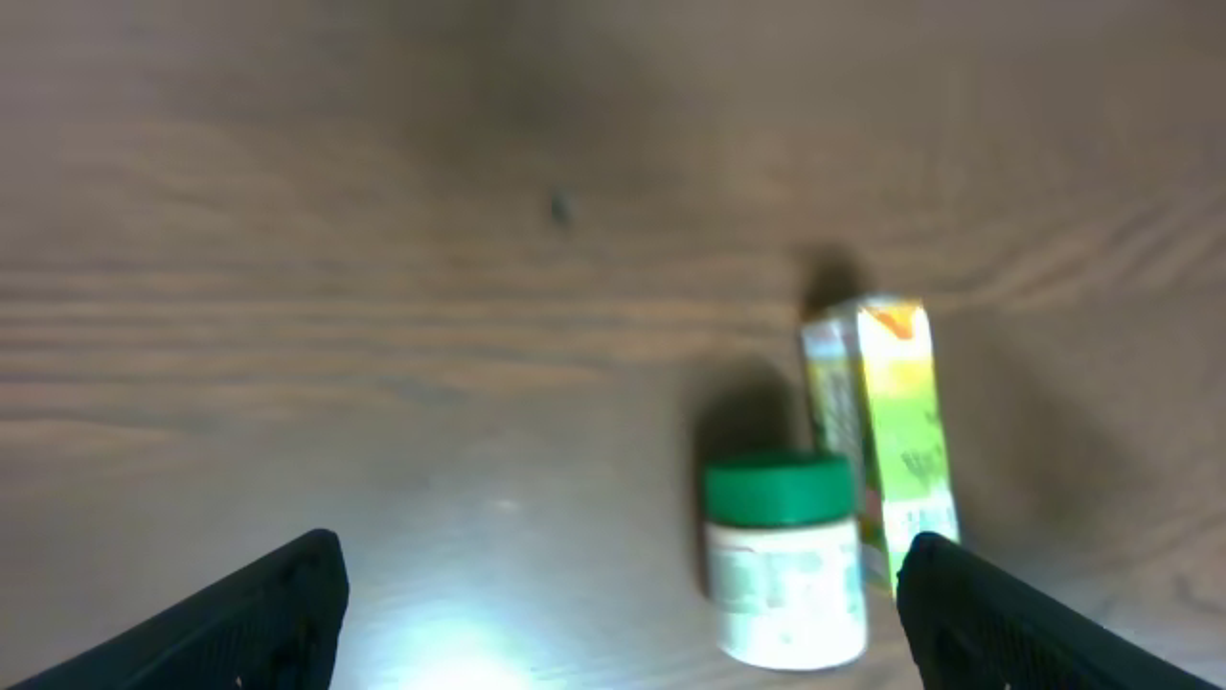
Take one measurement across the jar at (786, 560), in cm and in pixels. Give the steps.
Real span ≈ 6.5 cm
Edge pixels: (709, 568), (859, 554)
Span in the image = √((859 − 709)² + (568 − 554)²) = 151 px
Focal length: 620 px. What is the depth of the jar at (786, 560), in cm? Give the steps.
Distance = focal length × real span ÷ span in the image = 620 × 6.5 ÷ 151 = 26.7 cm
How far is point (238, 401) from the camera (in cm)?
26.8
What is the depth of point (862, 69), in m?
0.358
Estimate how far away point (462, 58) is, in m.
0.303
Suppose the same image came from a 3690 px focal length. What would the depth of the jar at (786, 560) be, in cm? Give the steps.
Distance = focal length × real span ÷ span in the image = 3690 × 6.5 ÷ 151 = 158.8 cm
